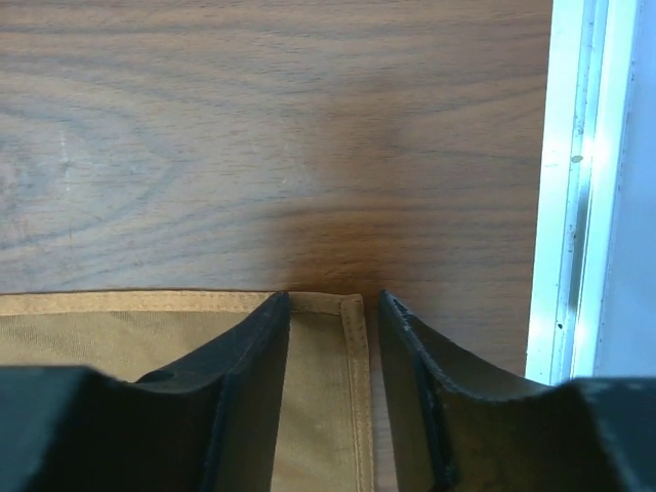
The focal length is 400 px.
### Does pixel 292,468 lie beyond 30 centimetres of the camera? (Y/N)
N

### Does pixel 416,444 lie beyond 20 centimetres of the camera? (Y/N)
N

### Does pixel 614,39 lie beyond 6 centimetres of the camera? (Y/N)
Y

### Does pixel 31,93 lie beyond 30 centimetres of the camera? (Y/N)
N

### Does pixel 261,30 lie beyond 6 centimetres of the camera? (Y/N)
Y

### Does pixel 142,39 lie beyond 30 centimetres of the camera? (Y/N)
N

